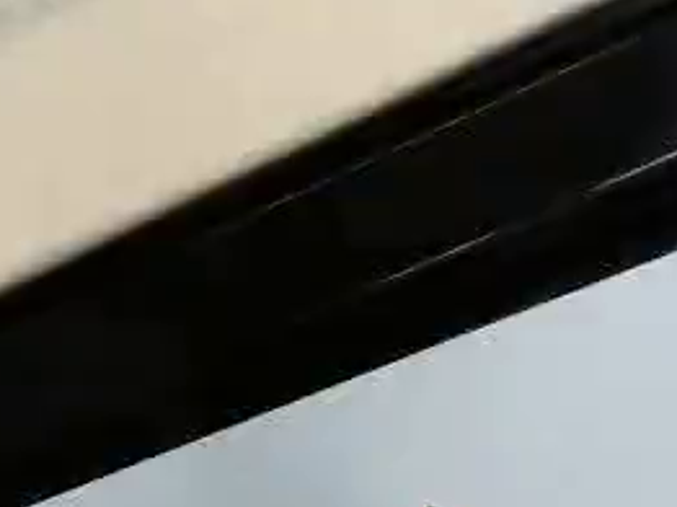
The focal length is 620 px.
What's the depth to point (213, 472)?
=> roughly 35.4 in
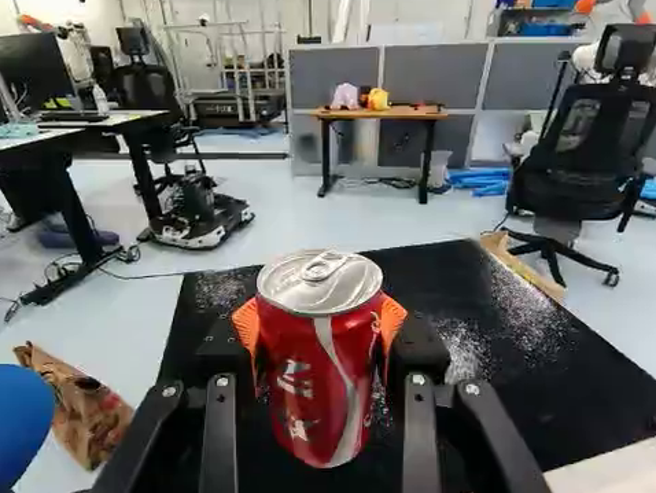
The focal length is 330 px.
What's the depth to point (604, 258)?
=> roughly 80.7 in
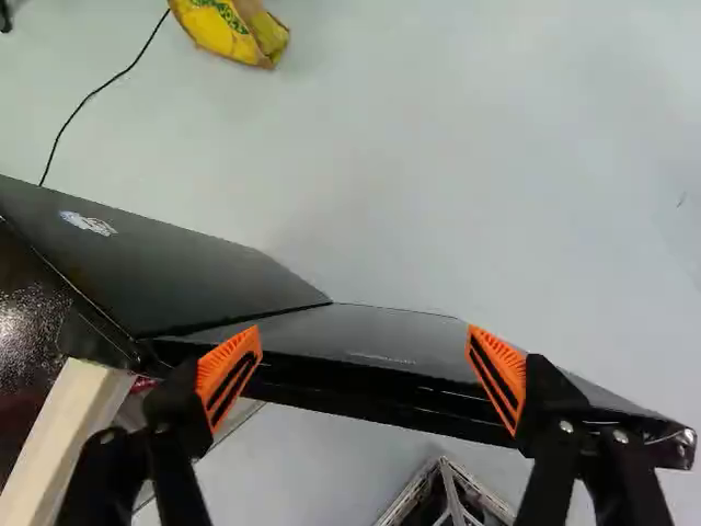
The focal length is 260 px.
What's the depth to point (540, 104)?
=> roughly 38.9 in
